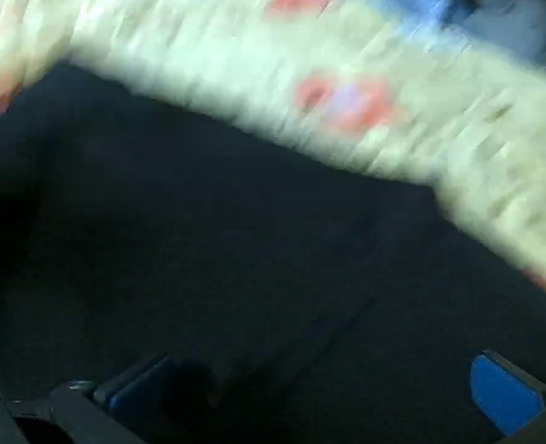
> Find the depth of the spot at pixel column 494, row 406.
It's 103 millimeters away.
> Let me know the depth of the spot at pixel column 284, row 9.
It's 554 millimeters away.
> How far back from the lens is the spot at pixel column 349, row 322?
The camera is 181 millimeters from the spot at pixel column 349, row 322.
